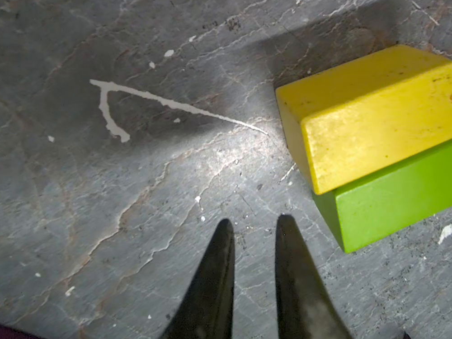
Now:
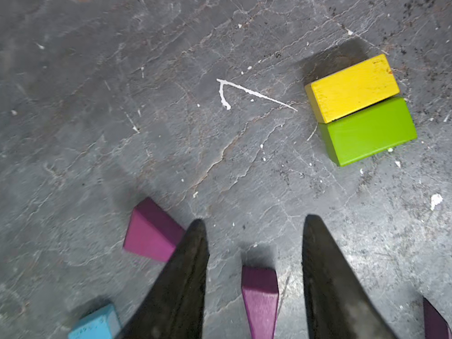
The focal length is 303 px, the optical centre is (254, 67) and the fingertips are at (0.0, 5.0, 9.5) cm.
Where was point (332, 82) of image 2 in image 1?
[346, 116]
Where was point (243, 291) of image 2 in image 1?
out of view
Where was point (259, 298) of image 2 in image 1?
out of view
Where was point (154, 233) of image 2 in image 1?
out of view
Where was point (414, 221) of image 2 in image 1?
[415, 260]
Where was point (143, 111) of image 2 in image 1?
out of view
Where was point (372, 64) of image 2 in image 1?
[430, 83]
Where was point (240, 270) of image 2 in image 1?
out of view
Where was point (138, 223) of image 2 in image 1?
out of view
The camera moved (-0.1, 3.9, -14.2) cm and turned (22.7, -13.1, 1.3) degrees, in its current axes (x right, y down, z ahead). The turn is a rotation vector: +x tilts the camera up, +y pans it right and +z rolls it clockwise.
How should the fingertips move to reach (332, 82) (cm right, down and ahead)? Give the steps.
Same point in image 1: (346, 116)
Lens distortion: small
With the camera's turn undone = (346, 116) rotated by (-22.7, 13.1, -1.3) degrees = (458, 267)
Disparity in y = 267 − 82 = 185 px
Pixels from centre = 267 − 67 = 200 px
Depth = (focal length × move down − pixels from centre × move ahead) ÷ disparity = (303 × 3.9 − 200 × (-14.2)) ÷ 185 = (1181.7 − (-2840)) ÷ 185 = 4021.7 ÷ 185 = 21.7 cm
Right of the camera = (x − centre x) × depth ÷ focal length = (332 − 254) × 21.7 ÷ 303 = 5.6 cm
Down from the camera = (y − centre y) × depth ÷ focal length = (82 − 67) × 21.7 ÷ 303 = 1.1 cm
From the fingertips = (right, down, depth) − fingertips = (5.6, 1.1, 21.7) − (0.0, 5.0, 9.5) = (5.6, -3.9, 12.2) cm
Would closing now pinch that exact spot? no
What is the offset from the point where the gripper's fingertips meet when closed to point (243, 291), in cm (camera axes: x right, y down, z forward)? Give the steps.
Same point in image 1: out of view, so can't triangulate
Depth by eye ≈ 20.1 cm
Right of the camera ≈ -0.7 cm
Down from the camera ≈ 13.9 cm
From the fingertips = (right, down, depth) − fingertips = (-0.7, 13.9, 20.1) − (0.0, 5.0, 9.5) = (-0.7, 8.9, 10.6) cm
Would closing now pinch that exact spot? no
